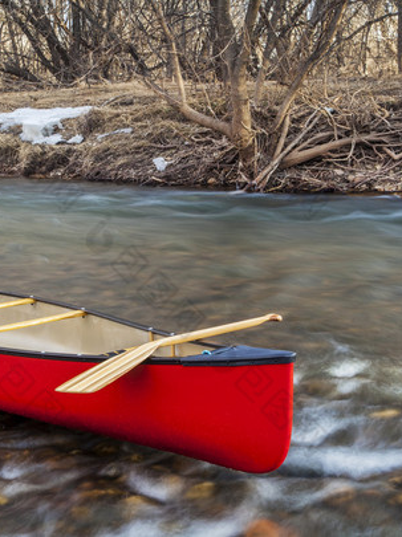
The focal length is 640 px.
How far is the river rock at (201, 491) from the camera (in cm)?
314.5
